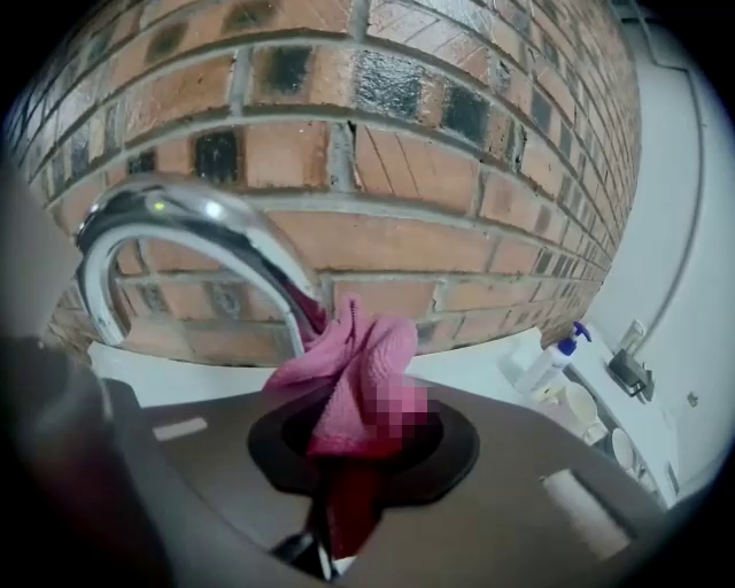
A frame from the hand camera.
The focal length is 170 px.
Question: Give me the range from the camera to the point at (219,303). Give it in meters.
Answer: 0.134

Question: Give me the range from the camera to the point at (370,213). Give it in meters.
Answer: 0.125

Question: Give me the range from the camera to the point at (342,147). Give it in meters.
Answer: 0.095

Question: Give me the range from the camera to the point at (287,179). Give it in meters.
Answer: 0.098

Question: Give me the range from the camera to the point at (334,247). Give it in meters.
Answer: 0.134

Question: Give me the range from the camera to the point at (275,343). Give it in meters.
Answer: 0.176

